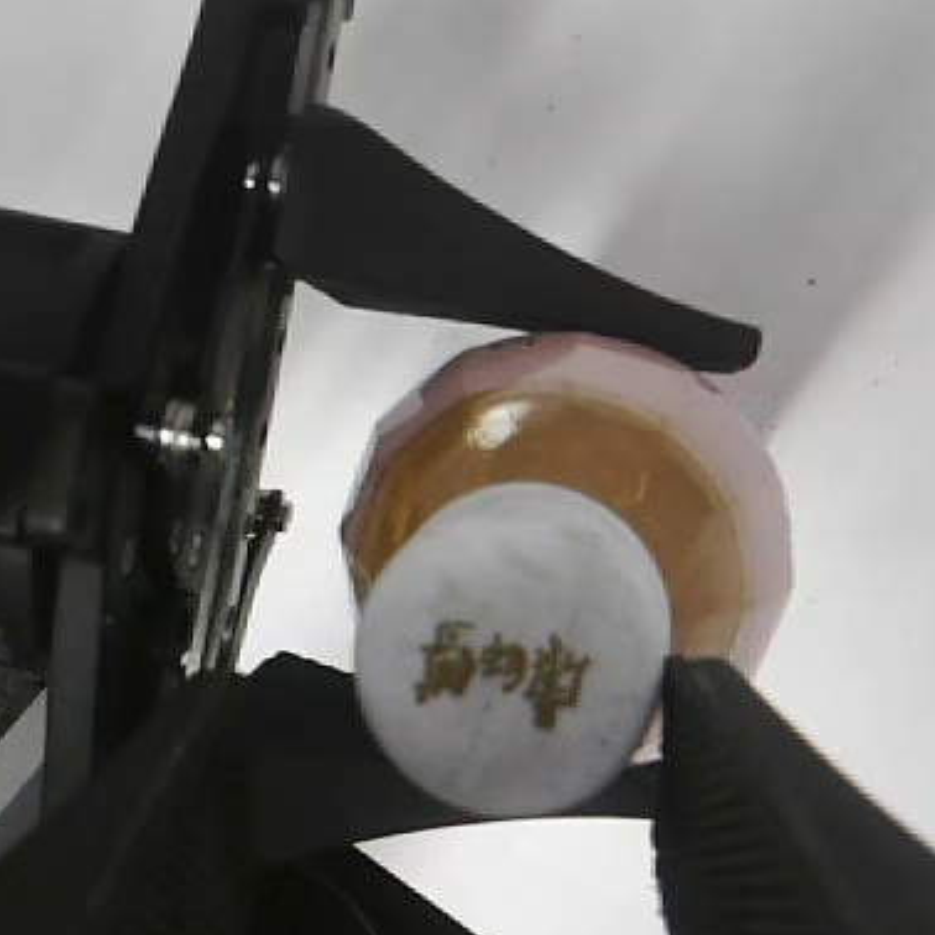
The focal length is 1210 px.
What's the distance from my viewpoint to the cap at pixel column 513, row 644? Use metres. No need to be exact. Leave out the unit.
0.11
